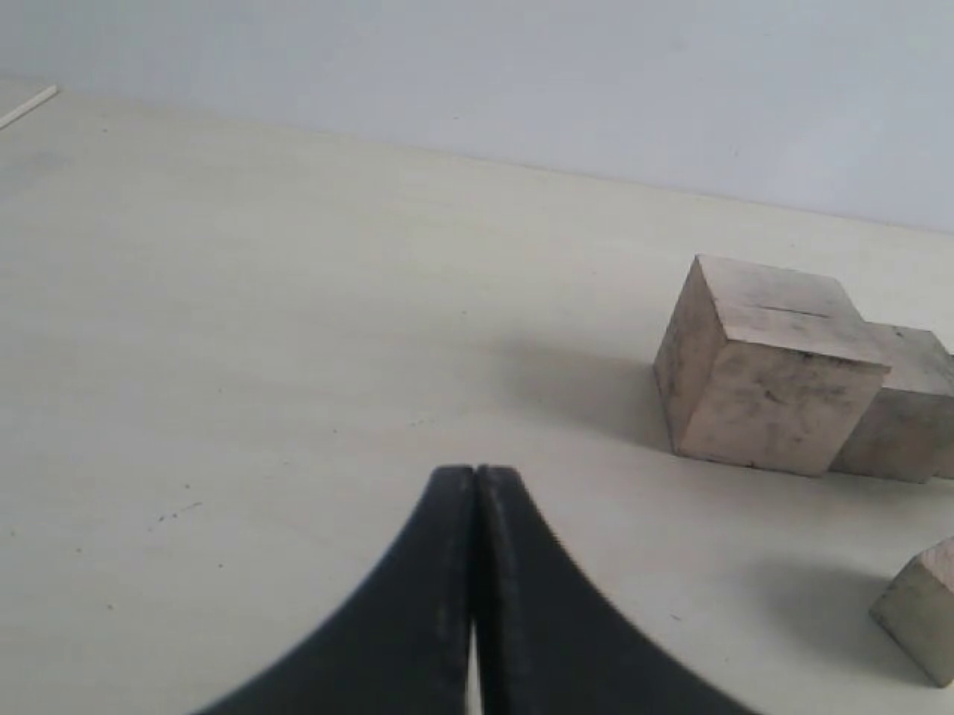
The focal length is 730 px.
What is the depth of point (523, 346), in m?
0.443
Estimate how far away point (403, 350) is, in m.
0.423
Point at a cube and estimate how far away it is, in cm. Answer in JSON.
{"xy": [769, 368], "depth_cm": 34.3}
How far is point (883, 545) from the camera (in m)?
0.353
